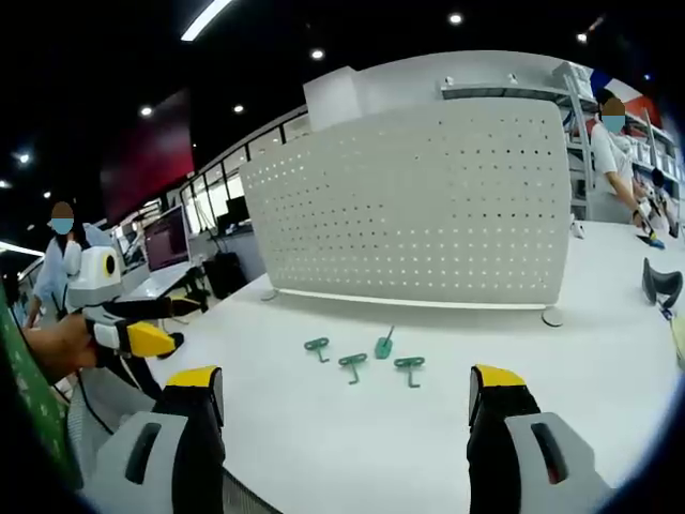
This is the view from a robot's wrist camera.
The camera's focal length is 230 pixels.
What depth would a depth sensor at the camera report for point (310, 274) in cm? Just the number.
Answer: 54.7
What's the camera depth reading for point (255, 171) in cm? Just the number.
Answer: 49.8
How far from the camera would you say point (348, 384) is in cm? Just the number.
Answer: 29.0
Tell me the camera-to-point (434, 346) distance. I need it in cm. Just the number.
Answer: 32.3
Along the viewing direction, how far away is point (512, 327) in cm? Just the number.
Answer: 29.9
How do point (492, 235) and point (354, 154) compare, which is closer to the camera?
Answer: point (492, 235)
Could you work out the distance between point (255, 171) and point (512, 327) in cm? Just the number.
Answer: 64.3
